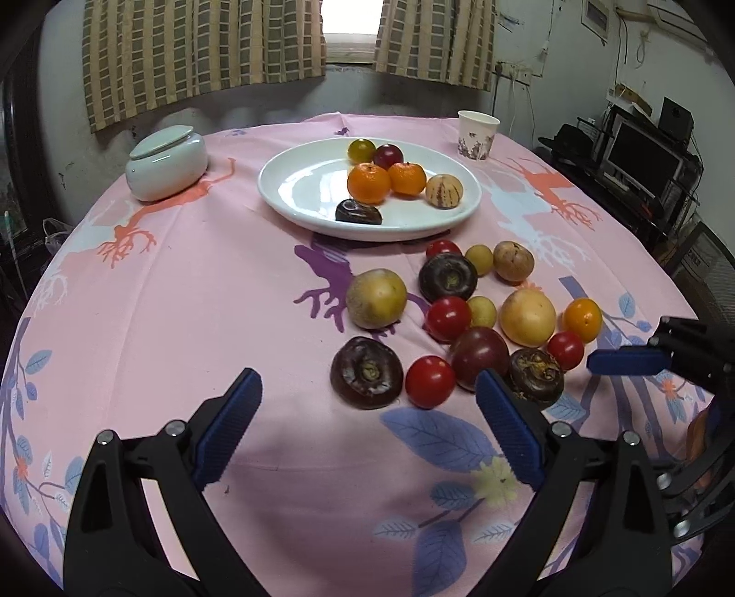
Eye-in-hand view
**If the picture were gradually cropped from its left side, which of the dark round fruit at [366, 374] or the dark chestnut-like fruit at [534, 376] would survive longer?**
the dark chestnut-like fruit

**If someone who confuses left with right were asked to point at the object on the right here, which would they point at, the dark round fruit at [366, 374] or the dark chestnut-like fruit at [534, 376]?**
the dark round fruit

